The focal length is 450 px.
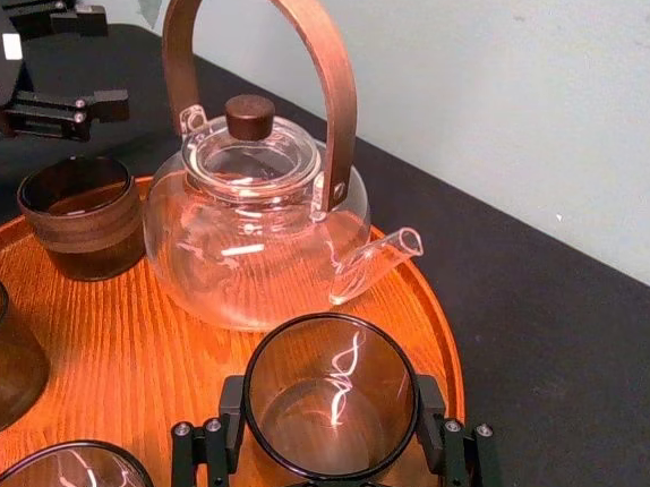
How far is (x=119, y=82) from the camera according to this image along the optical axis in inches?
22.16

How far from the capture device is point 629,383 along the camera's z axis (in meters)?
0.265

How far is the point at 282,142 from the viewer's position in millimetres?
259

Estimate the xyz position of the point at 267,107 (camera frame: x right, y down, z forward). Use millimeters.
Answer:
(-31, -73, 241)

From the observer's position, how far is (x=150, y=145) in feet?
1.482

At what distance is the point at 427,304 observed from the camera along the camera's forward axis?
0.288 meters

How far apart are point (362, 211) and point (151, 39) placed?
0.593 meters

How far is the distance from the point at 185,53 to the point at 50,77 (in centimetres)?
42.3

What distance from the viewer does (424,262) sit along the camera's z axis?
1.107ft

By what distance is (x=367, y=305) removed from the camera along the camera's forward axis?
0.296 metres

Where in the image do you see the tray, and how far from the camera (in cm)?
(153, 352), 26.0 cm

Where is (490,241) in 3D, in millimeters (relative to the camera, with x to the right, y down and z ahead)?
(132, -1, 358)

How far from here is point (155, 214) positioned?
263mm

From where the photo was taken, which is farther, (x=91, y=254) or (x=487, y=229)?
(x=487, y=229)

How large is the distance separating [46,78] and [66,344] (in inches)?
17.74

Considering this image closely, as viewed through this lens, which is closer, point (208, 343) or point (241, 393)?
point (241, 393)

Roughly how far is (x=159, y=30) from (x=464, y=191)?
1.848ft

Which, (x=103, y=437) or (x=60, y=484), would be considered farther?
(x=103, y=437)
